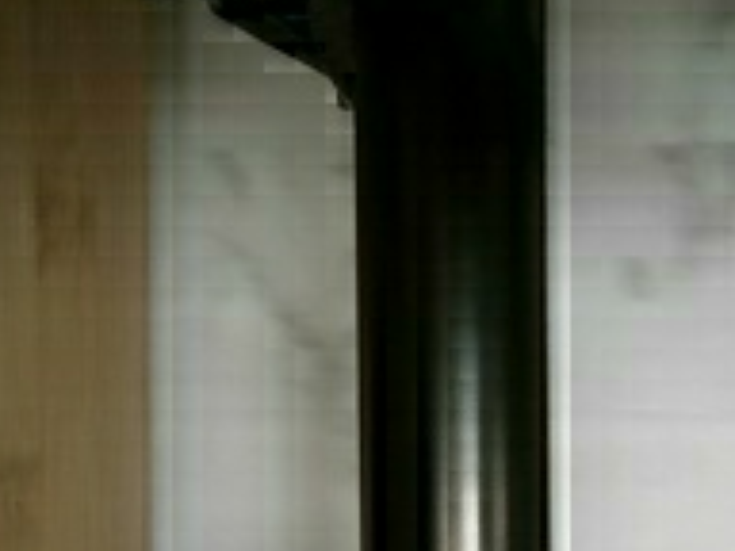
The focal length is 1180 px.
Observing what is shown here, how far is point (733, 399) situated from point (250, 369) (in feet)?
0.288

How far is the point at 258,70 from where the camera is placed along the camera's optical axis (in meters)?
0.219

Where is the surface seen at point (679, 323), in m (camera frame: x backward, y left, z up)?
(-0.211, -0.056, -0.009)

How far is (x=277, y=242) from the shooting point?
21.8 centimetres

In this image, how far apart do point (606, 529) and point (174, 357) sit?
0.085 m

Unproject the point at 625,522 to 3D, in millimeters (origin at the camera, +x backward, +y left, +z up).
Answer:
(-210, -47, -45)

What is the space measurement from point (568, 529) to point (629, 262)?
5.0 centimetres

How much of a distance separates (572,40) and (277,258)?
0.067 m

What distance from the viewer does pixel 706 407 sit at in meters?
0.210

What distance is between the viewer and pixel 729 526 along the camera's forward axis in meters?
0.209

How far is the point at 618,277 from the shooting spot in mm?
213

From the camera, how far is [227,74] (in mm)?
219

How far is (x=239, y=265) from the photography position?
21.8cm

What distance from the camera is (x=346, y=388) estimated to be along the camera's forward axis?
8.46 inches

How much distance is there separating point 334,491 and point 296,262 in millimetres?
43

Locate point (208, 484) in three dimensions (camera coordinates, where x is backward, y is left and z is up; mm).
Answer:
(-216, 29, -38)

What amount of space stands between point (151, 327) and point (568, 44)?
9.2cm

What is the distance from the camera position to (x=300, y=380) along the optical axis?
0.709ft
